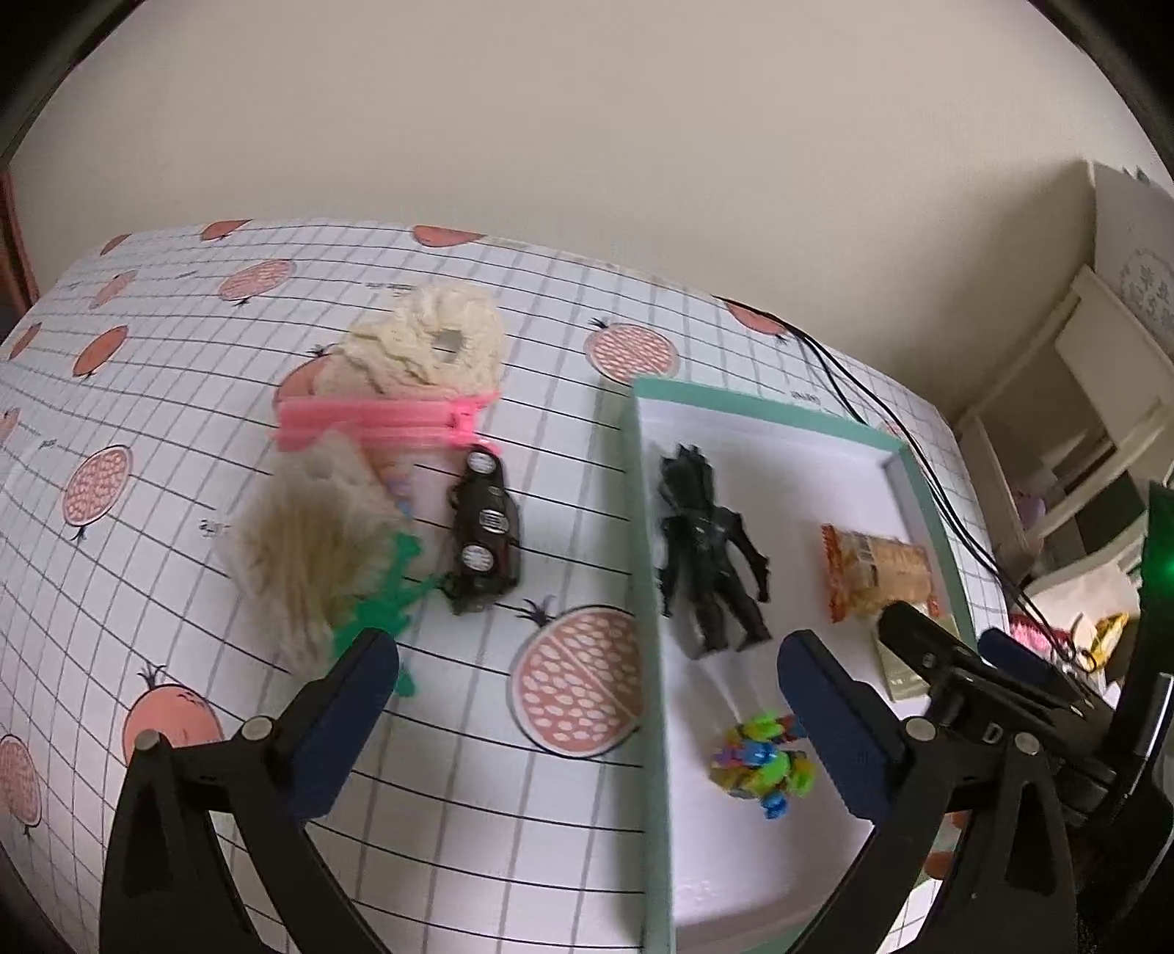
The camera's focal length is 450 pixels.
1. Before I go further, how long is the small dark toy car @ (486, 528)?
2.6 inches
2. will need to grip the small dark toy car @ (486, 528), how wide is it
1.1 inches
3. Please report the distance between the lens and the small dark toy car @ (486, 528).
6.8 inches
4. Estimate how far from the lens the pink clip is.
7.0 inches
